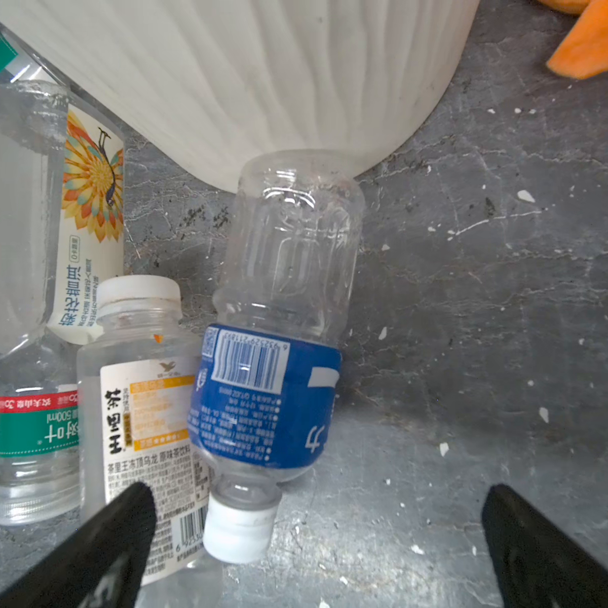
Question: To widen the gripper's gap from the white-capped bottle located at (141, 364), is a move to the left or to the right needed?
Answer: right

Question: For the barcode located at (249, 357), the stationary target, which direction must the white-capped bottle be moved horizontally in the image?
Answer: right

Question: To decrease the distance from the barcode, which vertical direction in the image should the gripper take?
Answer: up

